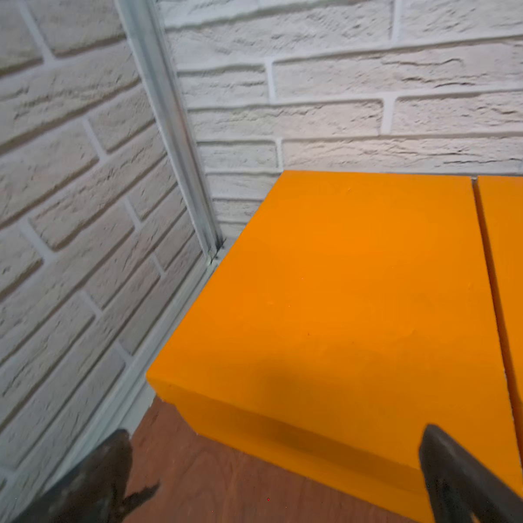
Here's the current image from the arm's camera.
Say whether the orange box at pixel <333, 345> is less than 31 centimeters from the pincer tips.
yes
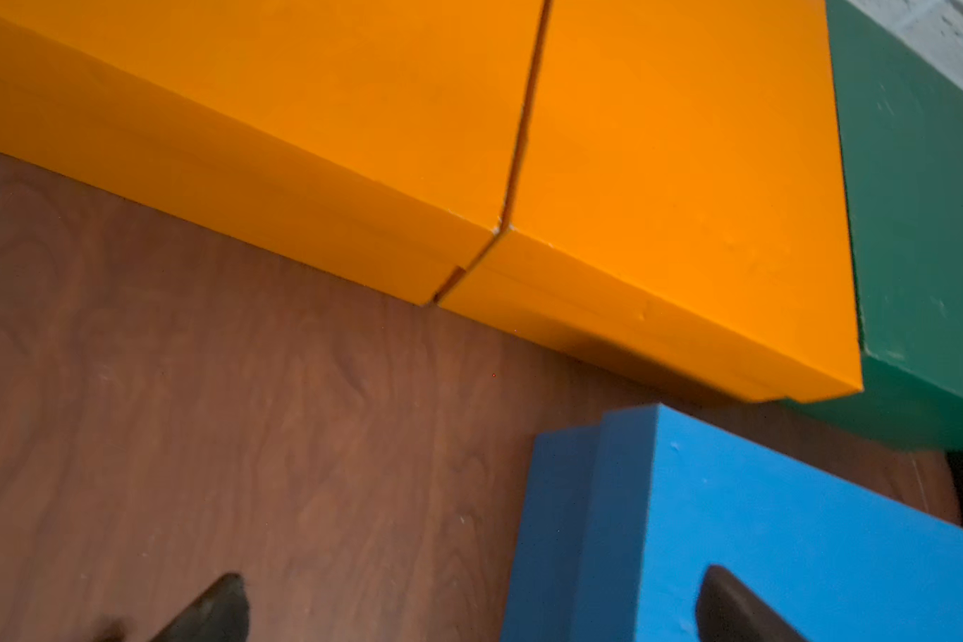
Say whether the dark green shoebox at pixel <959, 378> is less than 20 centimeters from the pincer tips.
no
